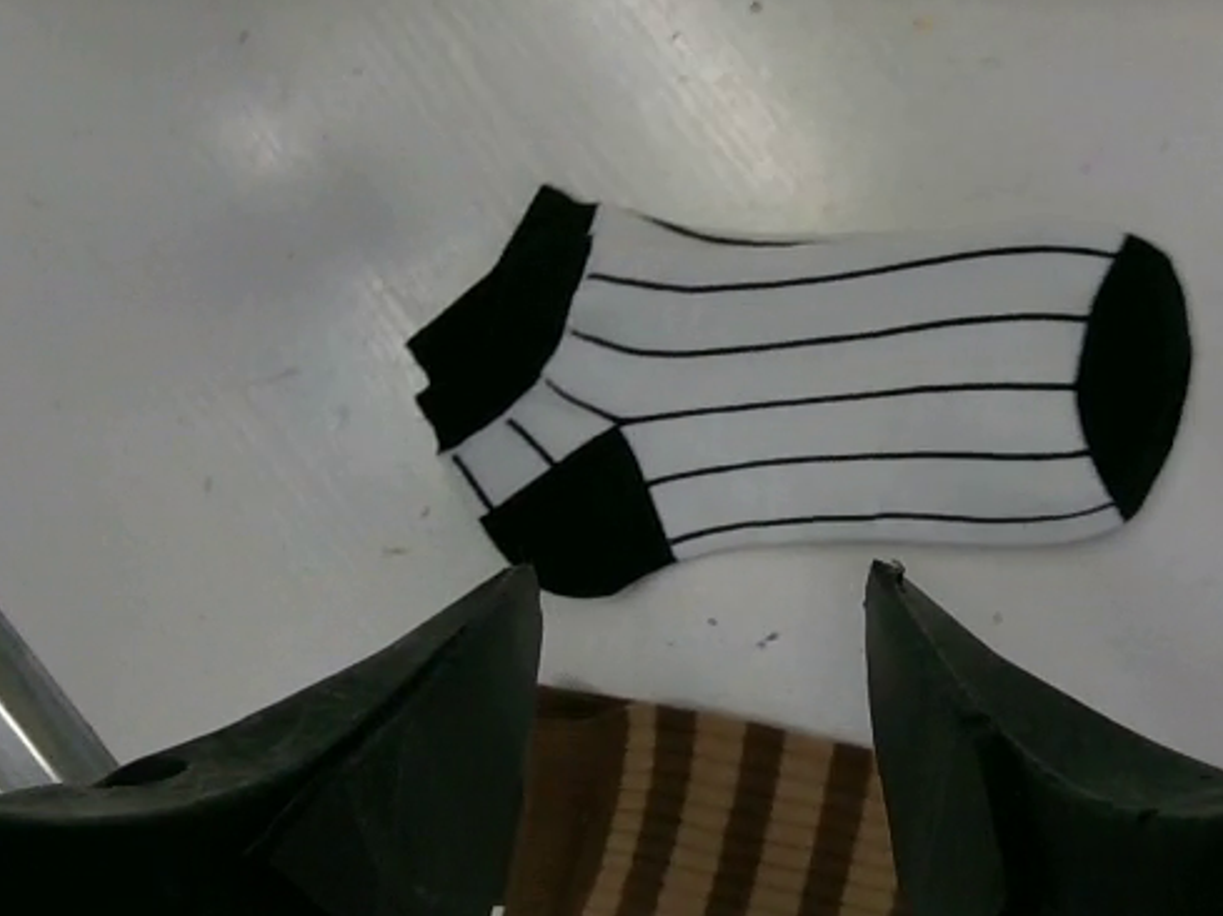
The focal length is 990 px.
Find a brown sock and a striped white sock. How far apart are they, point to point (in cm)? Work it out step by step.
Brown sock: at (699, 849), depth ≈ 27.4 cm
Striped white sock: at (654, 394), depth ≈ 27.0 cm
Offset across the image ≈ 12.7 cm
Depth offset = 27.4 - 27.0 = 0.4 cm
Distance = √(offset across the image² + depth offset²) = √(12.7² + 0.4²) = 12.7 cm
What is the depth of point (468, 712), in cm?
11.1
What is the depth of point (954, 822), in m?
0.087
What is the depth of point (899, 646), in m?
0.117
